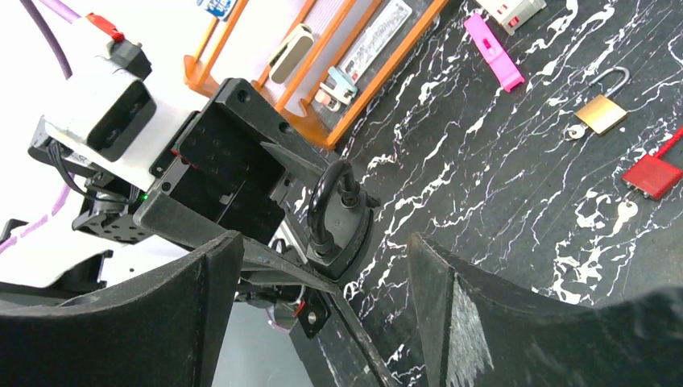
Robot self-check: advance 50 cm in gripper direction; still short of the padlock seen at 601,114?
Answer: No.
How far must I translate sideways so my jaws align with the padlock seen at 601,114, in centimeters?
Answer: Right 28.9 cm.
